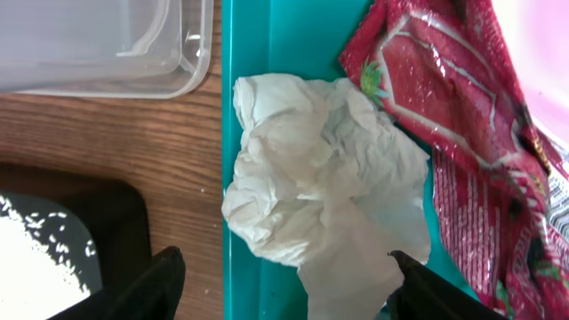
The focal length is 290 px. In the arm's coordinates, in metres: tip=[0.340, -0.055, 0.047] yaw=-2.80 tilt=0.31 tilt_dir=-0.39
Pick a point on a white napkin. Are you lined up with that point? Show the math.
White napkin: at (323, 207)
Spot straight below the gripper: (289, 245)
Offset right in the image ≈ 0.011 m
Offset up in the image ≈ 0.014 m
Image right, in the arm's axes = (cos(yaw), sin(yaw)) = (cos(-2.80), sin(-2.80)) = (-0.942, -0.335)
Image up, in the arm's axes = (-sin(yaw), cos(yaw)) = (0.335, -0.942)
Move = offset right · image right + offset up · image up = 0.011 · (-0.942, -0.335) + 0.014 · (0.335, -0.942) = (-0.006, -0.017) m
New position = tip + move = (0.340, -0.055) + (-0.006, -0.017) = (0.334, -0.072) m
Length of the move = √((-0.006)² + (-0.017)²) = 0.018 m
Lined up (within 0.02 m)? 0.018 < 0.02, so yes
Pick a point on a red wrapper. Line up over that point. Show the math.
Red wrapper: at (425, 58)
Spot straight below the gripper: (289, 245)
Offset right in the image ≈ 0.041 m
Offset up in the image ≈ 0.066 m
Image right, in the arm's axes = (cos(yaw), sin(yaw)) = (cos(-2.80), sin(-2.80)) = (-0.942, -0.335)
Image up, in the arm's axes = (-sin(yaw), cos(yaw)) = (0.335, -0.942)
Move = offset right · image right + offset up · image up = 0.041 · (-0.942, -0.335) + 0.066 · (0.335, -0.942) = (-0.017, -0.076) m
New position = tip + move = (0.340, -0.055) + (-0.017, -0.076) = (0.323, -0.131) m
Length of the move = √((-0.017)² + (-0.076)²) = 0.078 m
Lined up before moving (within 0.02 m)? 0.078 ≥ 0.02, so no
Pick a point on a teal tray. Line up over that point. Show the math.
Teal tray: at (285, 36)
Spot straight below the gripper: (289, 245)
Offset right in the image ≈ -0.012 m
Offset up in the image ≈ 0.077 m
Image right, in the arm's axes = (cos(yaw), sin(yaw)) = (cos(-2.80), sin(-2.80)) = (-0.942, -0.335)
Image up, in the arm's axes = (-sin(yaw), cos(yaw)) = (0.335, -0.942)
Move = offset right · image right + offset up · image up = -0.012 · (-0.942, -0.335) + 0.077 · (0.335, -0.942) = (0.037, -0.069) m
New position = tip + move = (0.340, -0.055) + (0.037, -0.069) = (0.377, -0.124) m
Length of the move = √(0.037² + (-0.069)²) = 0.078 m
Lined up before moving (within 0.02 m)? 0.078 ≥ 0.02, so no
